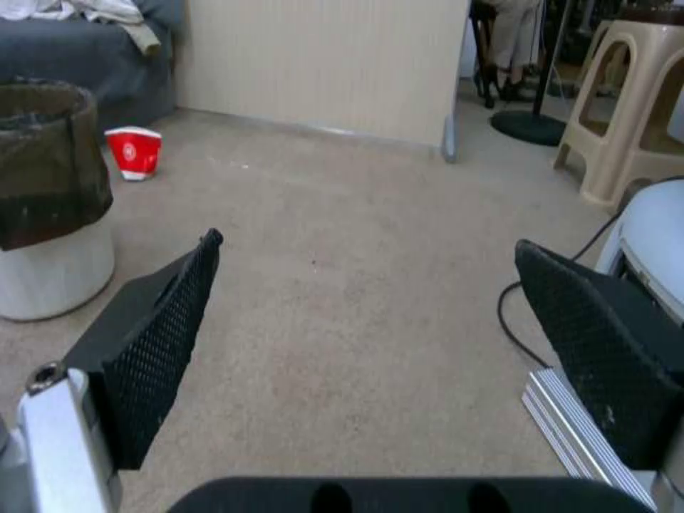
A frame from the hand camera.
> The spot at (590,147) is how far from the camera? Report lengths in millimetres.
The camera is 1133 mm from the spot at (590,147).
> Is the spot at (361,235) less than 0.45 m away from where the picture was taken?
no
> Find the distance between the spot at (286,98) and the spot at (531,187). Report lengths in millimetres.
968 mm
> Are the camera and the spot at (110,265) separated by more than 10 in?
yes
